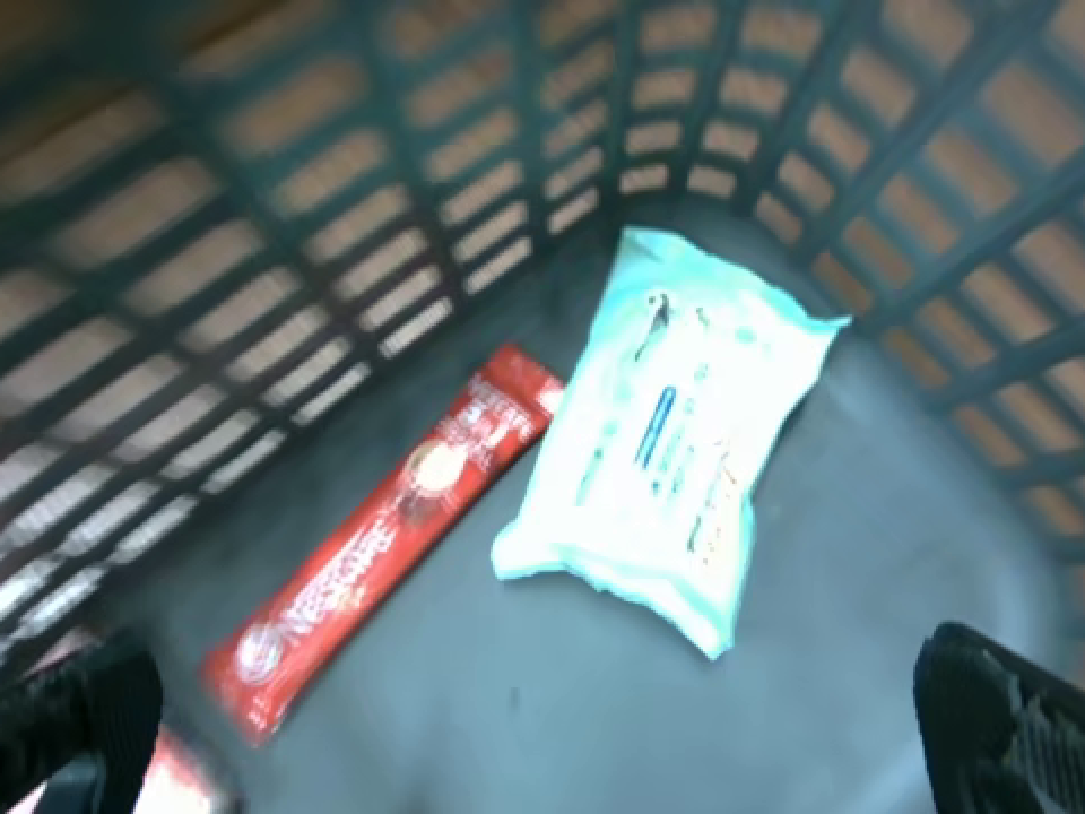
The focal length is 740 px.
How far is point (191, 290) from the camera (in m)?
0.174
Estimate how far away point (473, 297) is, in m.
0.267
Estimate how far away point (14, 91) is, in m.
0.115
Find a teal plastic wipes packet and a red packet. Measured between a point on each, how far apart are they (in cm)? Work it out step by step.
Teal plastic wipes packet: pixel (704, 358), depth ≈ 25.4 cm
Red packet: pixel (272, 656), depth ≈ 25.0 cm
Gap in the image plane ≈ 18.0 cm
Depth gap = 25.4 - 25.0 = 0.4 cm
Distance = √(gap in the image plane² + depth gap²) = √(18.0² + 0.4²) = 18.0 cm
